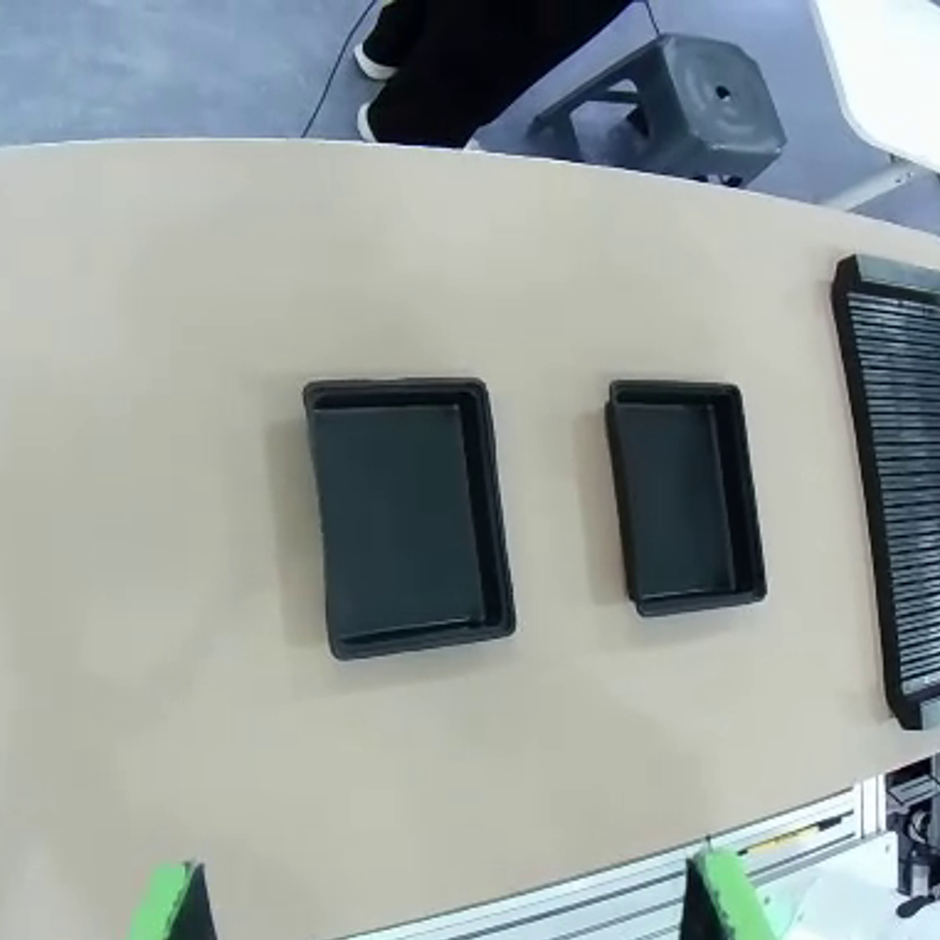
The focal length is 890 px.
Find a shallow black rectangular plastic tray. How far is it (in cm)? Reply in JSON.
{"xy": [400, 445], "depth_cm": 64.0}
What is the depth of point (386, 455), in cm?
63.6
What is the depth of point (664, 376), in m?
0.732
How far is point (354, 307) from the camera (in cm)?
63.1
